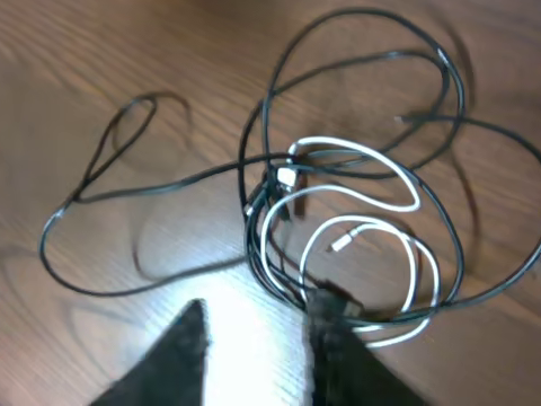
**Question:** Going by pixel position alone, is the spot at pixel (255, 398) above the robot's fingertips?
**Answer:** No.

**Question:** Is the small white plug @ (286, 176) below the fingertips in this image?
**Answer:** No.

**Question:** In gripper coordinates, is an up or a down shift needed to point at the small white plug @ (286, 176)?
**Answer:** Down.

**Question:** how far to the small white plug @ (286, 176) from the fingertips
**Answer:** Approx. 24.1 cm.

